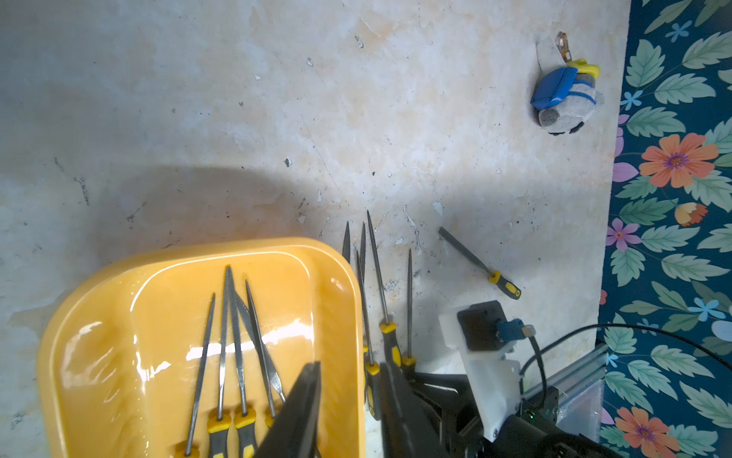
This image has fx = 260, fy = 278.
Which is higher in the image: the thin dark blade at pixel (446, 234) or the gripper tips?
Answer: the thin dark blade at pixel (446, 234)
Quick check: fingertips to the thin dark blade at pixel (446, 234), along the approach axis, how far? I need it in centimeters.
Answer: roughly 20.8 centimeters
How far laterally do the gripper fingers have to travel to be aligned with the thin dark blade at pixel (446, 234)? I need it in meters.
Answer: 0.107 meters right
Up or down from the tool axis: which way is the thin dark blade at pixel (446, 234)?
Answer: down
